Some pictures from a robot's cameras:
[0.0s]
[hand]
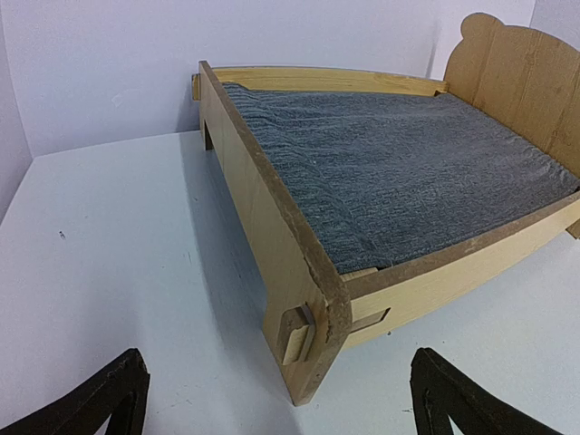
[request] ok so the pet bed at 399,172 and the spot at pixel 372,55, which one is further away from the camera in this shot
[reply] spot at pixel 372,55
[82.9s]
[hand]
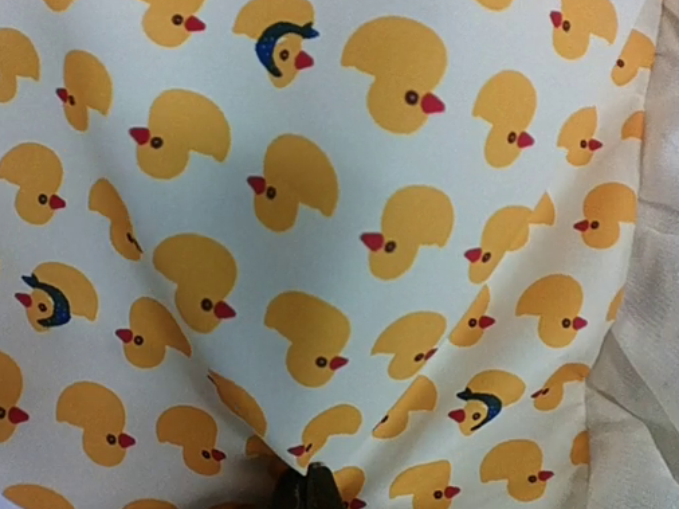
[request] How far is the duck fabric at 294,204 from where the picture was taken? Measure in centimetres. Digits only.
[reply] 8.6
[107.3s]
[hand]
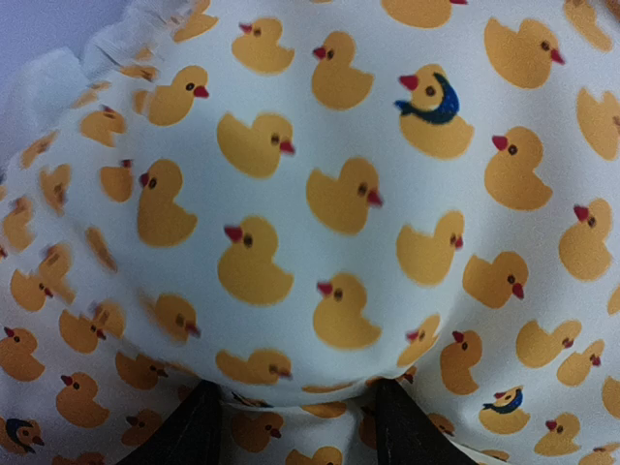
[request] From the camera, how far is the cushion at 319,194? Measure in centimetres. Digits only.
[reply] 7.9
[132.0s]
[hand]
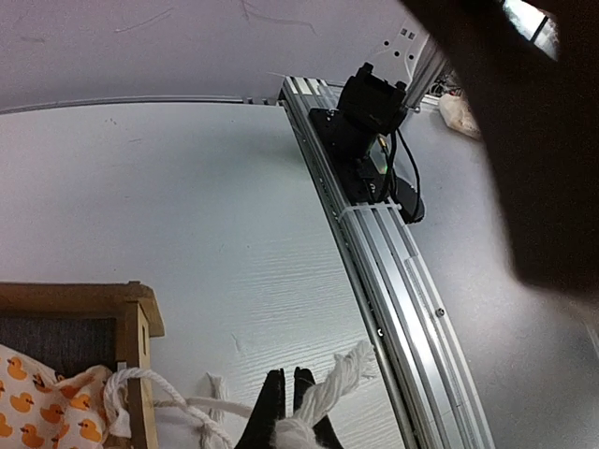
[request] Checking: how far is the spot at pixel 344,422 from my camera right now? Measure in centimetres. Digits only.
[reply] 27.5
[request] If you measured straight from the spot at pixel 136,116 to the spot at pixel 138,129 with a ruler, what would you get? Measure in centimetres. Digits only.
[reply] 3.3
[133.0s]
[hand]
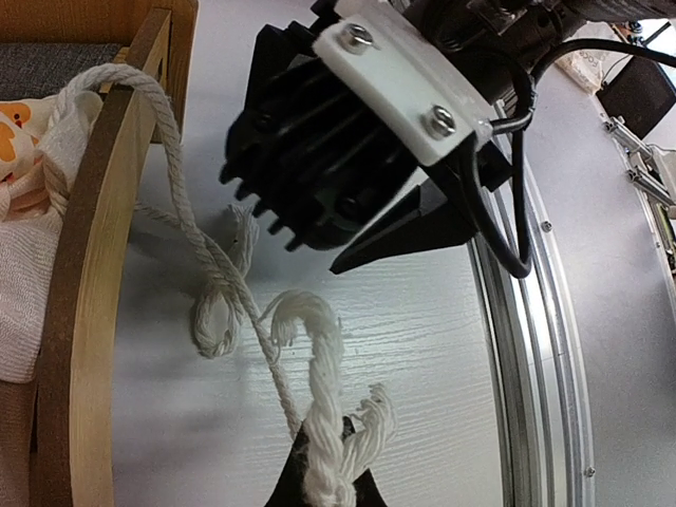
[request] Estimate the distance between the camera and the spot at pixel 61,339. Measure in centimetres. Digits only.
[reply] 7.0
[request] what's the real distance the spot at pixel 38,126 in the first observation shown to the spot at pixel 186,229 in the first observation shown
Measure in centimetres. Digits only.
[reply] 32.3
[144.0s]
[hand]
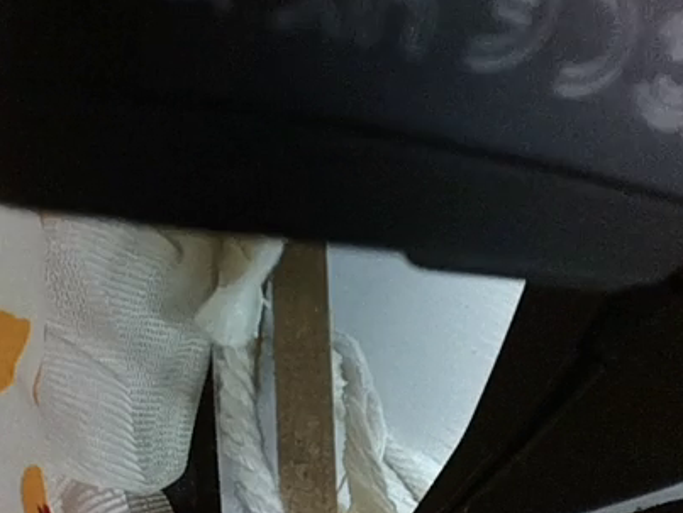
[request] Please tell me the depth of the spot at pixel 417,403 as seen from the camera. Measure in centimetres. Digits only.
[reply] 18.7
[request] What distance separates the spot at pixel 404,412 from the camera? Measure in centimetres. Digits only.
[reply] 18.6
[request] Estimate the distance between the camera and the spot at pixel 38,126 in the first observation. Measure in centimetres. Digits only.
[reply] 35.4
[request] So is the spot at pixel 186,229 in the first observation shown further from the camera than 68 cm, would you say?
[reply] no
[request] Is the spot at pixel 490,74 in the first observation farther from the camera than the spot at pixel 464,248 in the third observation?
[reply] yes
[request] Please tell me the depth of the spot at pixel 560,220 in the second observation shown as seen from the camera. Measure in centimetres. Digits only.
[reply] 9.8
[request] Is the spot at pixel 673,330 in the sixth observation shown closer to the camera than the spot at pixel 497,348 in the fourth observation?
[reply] yes
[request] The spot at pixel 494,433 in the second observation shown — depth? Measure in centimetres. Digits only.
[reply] 10.0
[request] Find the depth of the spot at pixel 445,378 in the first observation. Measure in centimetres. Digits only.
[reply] 7.0
